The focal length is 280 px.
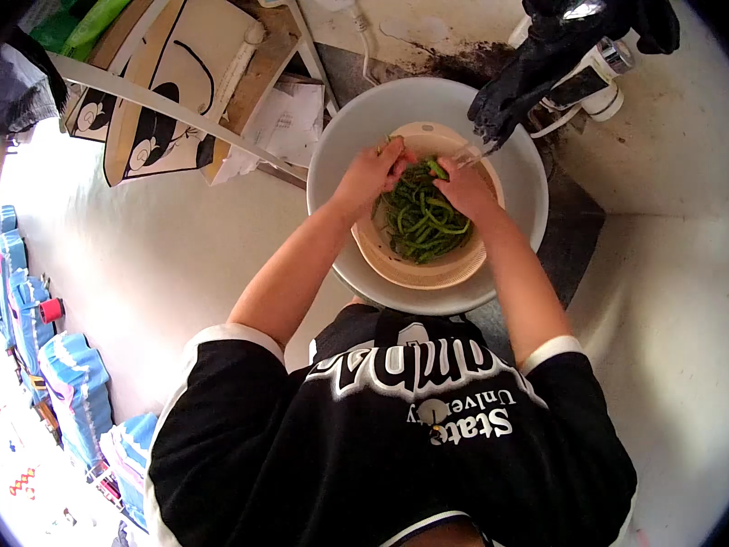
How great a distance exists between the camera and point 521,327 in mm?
305

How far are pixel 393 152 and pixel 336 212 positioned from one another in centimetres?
10.4

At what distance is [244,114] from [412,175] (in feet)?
1.141

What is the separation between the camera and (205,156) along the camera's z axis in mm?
480

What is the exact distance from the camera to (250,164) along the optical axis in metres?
0.741

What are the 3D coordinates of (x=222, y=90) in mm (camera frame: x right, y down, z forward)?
(-280, -368, 418)

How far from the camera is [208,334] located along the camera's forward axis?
0.273m

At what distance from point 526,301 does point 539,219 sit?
18.8 centimetres

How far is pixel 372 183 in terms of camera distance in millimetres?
322

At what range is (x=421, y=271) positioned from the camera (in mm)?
450

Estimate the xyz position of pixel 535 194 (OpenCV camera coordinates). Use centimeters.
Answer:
(29.1, -13.5, 39.8)

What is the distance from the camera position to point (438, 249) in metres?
0.514

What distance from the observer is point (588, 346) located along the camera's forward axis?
429 mm

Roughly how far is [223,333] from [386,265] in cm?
27.7

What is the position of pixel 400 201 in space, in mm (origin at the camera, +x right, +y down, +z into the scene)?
(66, -135, 510)

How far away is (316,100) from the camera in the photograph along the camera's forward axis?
2.171ft
